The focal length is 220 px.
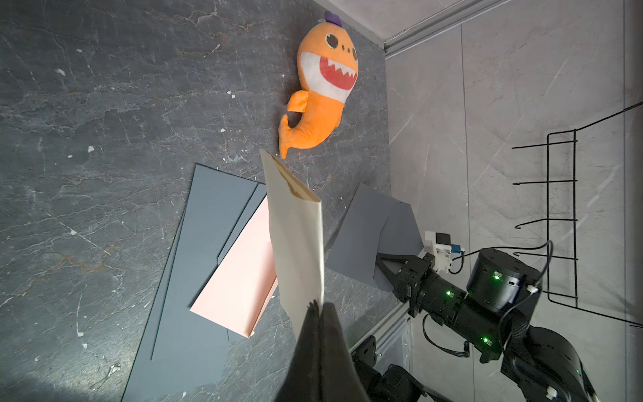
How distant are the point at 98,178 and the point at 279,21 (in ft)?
1.14

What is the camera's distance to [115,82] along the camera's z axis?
0.24 meters

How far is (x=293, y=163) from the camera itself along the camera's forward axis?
40.9 cm

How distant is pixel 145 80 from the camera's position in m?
0.26

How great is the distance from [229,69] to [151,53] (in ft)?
0.31

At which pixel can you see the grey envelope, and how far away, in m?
(365, 229), 0.556 m

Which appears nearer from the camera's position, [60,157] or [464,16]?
[60,157]

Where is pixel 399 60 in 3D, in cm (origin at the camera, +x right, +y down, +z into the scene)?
(24.7, -38.8, 70.9)

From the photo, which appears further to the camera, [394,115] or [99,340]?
[394,115]

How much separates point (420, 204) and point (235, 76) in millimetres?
601

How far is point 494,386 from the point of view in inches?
23.33

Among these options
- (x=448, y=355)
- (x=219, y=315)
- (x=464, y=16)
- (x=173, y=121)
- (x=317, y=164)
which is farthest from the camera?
(x=448, y=355)

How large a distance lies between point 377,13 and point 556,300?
753mm

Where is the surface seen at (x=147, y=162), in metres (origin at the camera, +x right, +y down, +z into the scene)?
(-0.199, -0.032, 0.259)

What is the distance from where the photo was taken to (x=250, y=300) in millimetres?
342

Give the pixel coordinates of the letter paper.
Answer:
(295, 244)

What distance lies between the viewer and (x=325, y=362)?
0.217 feet

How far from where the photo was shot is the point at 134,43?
0.25 meters

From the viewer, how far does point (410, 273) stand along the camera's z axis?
357mm
